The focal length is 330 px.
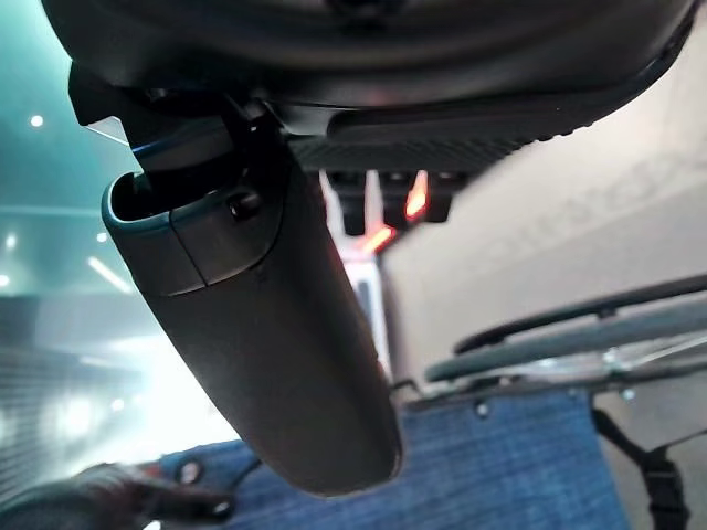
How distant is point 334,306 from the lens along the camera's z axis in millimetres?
74

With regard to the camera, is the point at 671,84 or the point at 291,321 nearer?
the point at 291,321

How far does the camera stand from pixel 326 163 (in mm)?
72

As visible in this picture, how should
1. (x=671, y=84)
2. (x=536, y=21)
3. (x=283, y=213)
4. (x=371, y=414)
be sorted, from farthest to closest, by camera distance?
(x=671, y=84), (x=371, y=414), (x=283, y=213), (x=536, y=21)

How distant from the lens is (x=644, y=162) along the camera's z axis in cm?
56.1

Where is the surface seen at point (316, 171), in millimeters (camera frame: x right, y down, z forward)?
(-9, -25, 79)

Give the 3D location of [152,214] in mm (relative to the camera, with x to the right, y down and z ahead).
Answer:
(-37, -11, 62)

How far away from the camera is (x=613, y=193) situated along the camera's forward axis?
0.611 metres

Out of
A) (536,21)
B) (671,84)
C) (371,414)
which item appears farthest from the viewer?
(671,84)

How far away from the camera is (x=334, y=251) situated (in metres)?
0.076

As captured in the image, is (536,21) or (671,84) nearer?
(536,21)

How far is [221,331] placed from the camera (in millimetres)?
69

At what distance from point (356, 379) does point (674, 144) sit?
2.332ft

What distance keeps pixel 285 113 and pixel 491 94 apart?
0.032m

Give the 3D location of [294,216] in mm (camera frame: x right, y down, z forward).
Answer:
(-11, -11, 63)

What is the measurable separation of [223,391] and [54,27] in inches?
2.72

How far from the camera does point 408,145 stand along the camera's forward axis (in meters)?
0.064

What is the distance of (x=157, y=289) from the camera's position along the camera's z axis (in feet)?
0.209

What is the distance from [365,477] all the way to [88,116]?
0.341 ft

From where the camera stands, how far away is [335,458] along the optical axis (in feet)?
0.295

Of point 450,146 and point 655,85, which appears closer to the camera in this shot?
point 450,146

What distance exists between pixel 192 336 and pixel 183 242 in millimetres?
21

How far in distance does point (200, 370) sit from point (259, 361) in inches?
0.53
